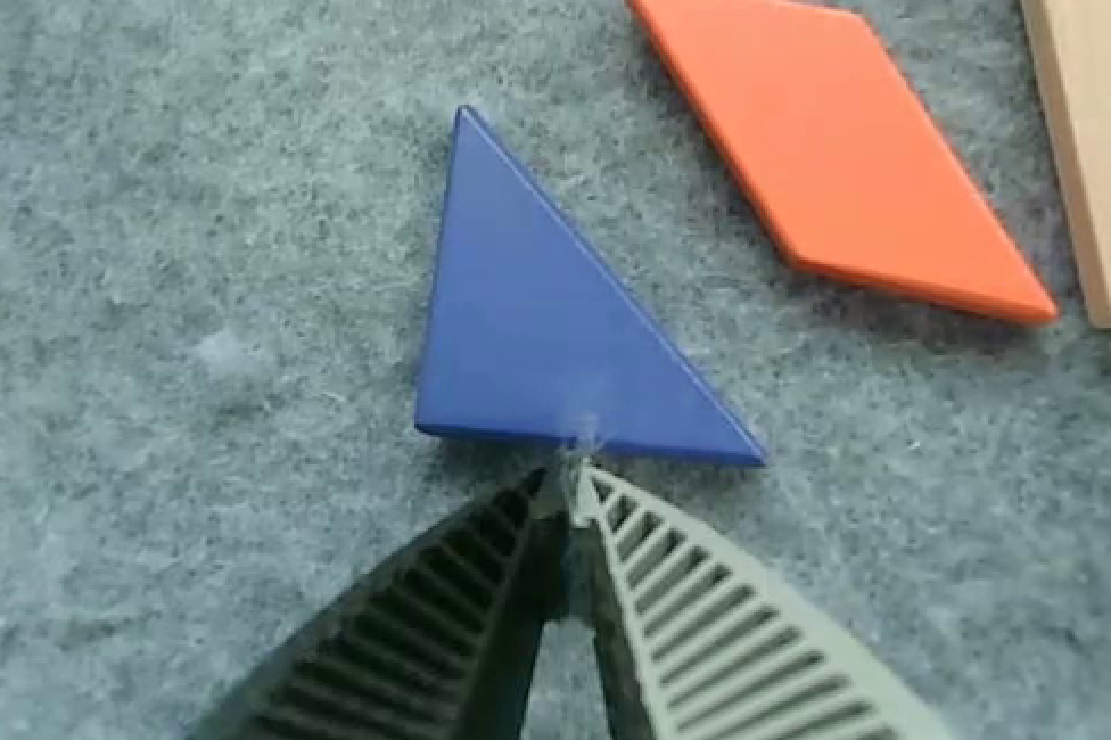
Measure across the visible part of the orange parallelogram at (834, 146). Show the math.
Real size ~ 2.5 cm
Edges: (751, 203), (914, 94)
Size in the image = sqrt((914 - 751)**2 + (203 - 94)**2) = 196 px
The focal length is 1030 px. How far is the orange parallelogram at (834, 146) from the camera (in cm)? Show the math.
Depth = focal length * real size / size in the image = 1030 * 2.5 / 196 = 13.1 cm
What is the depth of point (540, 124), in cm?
14.9
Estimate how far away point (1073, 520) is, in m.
0.13
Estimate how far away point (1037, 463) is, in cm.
13.4
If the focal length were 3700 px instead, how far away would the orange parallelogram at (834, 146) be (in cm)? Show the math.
Depth = focal length * real size / size in the image = 3700 * 2.5 / 196 = 47.2 cm
